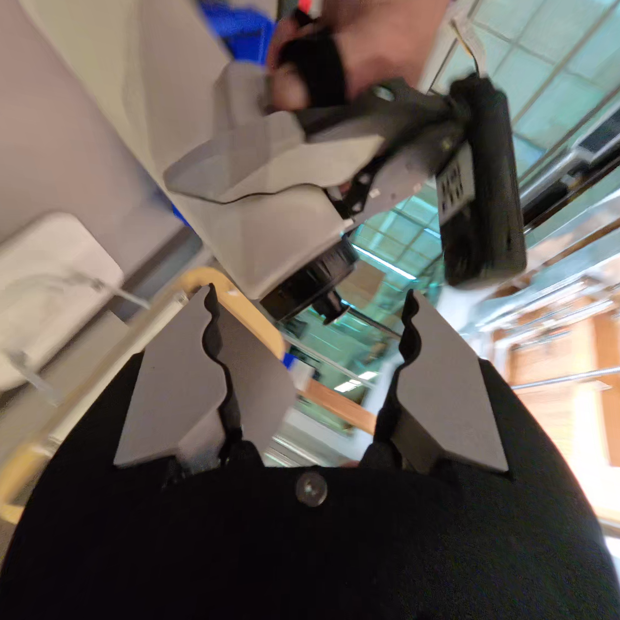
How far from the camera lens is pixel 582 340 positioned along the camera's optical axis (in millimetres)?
2304

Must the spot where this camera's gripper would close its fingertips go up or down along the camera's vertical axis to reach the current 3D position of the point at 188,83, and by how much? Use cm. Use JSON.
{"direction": "up", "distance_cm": 8.0}

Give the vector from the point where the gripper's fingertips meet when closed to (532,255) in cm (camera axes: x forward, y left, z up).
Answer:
(294.0, -263.9, 62.8)

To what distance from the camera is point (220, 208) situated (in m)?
0.12

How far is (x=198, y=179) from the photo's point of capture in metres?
0.10

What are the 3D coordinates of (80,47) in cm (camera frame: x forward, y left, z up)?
(11.2, 9.9, 11.3)

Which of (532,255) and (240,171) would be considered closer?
(240,171)

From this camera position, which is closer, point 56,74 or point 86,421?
point 86,421

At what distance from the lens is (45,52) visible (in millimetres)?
244

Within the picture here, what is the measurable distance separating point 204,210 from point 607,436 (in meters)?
2.94

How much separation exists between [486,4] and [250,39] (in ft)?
16.09

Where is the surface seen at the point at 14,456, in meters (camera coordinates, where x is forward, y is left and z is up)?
(0.253, 0.288, -0.142)

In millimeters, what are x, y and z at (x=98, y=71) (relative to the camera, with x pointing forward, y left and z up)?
(113, 92, 104)

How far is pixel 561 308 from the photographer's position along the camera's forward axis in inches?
103.68

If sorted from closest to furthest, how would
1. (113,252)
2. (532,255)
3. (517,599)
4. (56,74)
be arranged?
(517,599) → (56,74) → (113,252) → (532,255)

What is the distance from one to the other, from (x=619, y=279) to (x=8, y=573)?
11.334 ft

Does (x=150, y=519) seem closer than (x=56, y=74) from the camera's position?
Yes

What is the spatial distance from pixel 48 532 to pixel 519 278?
4.47 metres

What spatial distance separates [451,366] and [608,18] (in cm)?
540.8

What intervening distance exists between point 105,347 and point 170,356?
1.902ft

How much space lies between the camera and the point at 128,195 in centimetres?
40.0

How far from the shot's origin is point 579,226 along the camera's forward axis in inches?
103.82

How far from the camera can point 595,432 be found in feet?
6.18

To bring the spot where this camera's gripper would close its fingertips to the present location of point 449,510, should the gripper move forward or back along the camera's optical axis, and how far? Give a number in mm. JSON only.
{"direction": "back", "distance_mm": 106}

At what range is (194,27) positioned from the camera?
0.11 m

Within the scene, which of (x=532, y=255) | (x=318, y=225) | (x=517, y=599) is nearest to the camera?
(x=517, y=599)

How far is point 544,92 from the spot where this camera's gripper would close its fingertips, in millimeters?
5499
